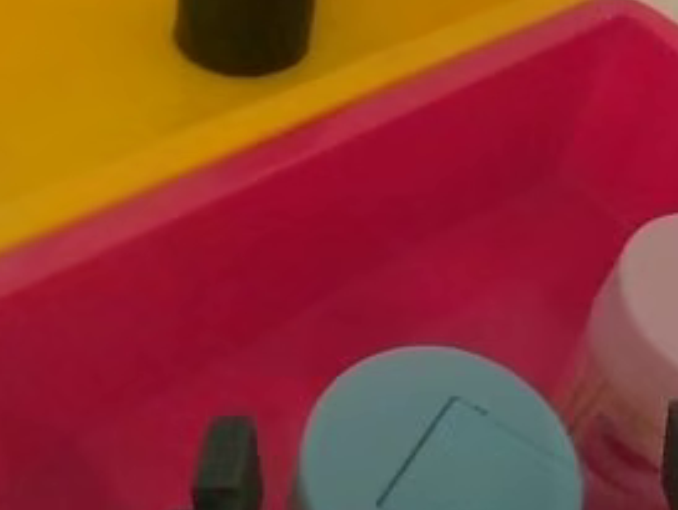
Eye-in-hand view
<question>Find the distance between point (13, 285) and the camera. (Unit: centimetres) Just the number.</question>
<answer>19.2</answer>
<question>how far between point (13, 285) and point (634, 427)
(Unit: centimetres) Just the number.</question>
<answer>12.8</answer>
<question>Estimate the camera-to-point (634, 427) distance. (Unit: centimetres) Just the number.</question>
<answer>20.1</answer>
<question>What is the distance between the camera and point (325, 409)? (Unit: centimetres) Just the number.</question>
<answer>16.5</answer>
